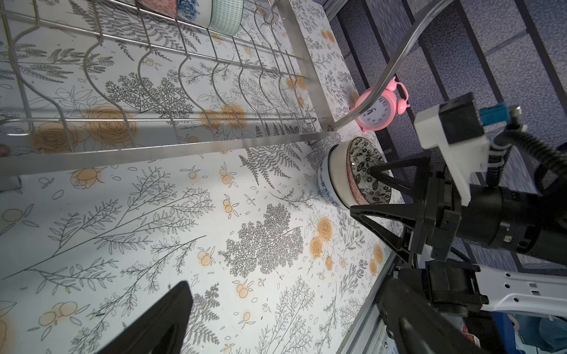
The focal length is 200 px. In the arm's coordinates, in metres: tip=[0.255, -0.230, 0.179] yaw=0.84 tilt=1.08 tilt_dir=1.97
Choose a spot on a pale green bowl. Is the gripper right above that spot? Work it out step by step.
Pale green bowl: pixel (226, 15)
Spot straight below the gripper: (190, 284)
Offset right in the picture ~ -0.039 m, after correcting for the viewing angle (in raw pixels, the point is right of the landing spot)
Offset up in the picture ~ 0.270 m
Picture right, in the arm's axes = (cos(yaw), sin(yaw)) = (cos(0.84), sin(0.84)) = (0.667, 0.745)
Picture up, in the arm's axes = (-sin(yaw), cos(yaw)) = (-0.745, 0.667)
Move = offset right * picture right + offset up * picture up = -0.039 * (0.667, 0.745) + 0.270 * (-0.745, 0.667) = (-0.227, 0.151) m
Target = tip + move = (0.255, -0.230) + (-0.227, 0.151) = (0.028, -0.079) m
Length of the move = sqrt((-0.227)**2 + 0.151**2) = 0.273 m
Lined up (within 0.02 m)? 0.273 >= 0.02, so no
